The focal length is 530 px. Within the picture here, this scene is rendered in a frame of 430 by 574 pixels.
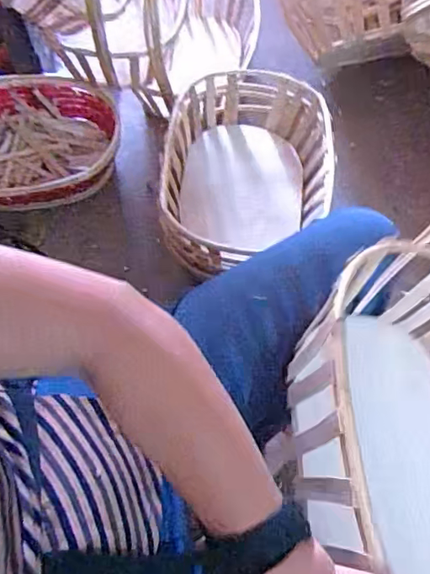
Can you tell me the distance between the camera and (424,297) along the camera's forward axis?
0.59 meters

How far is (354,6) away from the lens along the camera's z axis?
1.19m

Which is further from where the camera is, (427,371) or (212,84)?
(212,84)

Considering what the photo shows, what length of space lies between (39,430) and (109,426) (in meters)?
0.06

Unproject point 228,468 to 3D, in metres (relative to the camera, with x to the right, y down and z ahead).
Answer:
(0.009, 0.117, 0.334)

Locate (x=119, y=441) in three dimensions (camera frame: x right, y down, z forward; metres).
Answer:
(-0.078, 0.126, 0.426)

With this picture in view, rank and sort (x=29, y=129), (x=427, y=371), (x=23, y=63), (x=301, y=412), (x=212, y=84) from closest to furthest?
(x=301, y=412) < (x=427, y=371) < (x=212, y=84) < (x=29, y=129) < (x=23, y=63)

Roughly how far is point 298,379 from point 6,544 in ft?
0.98

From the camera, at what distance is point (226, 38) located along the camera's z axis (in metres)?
1.35

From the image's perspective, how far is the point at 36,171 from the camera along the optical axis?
3.707ft

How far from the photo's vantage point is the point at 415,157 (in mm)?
1159

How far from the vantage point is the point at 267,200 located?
986mm

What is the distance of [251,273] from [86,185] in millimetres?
625

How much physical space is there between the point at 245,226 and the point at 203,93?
0.892 ft

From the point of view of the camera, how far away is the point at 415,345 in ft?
2.00

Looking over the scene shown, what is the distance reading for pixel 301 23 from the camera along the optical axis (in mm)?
1237

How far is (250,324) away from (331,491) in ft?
0.63

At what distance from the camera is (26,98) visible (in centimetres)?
116.7

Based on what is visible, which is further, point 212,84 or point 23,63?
point 23,63

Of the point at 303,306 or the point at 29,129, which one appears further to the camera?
the point at 29,129

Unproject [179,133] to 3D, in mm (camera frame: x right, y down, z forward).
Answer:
(-64, -277, 999)

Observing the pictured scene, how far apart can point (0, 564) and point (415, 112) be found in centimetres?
118.6

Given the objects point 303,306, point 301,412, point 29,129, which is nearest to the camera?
point 301,412
